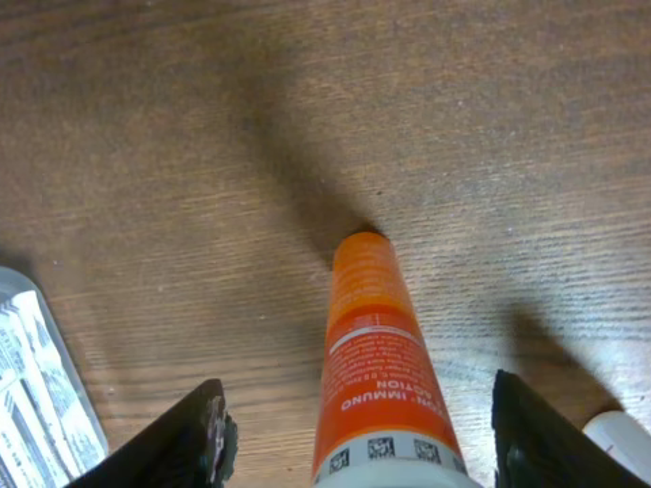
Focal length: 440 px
Estimate the distance between the camera and the spot at <26, 351>.
=> Approximately 18.0 cm.
What is the depth value of the spot at <277, 346>?
=> Approximately 20.6 cm.
Tell me whether the spot at <577, 137> is closer to the camera than the spot at <357, 435>. True or false?
=> False.
What is the distance between the camera and the spot at <235, 76>?
=> Approximately 17.2 cm.
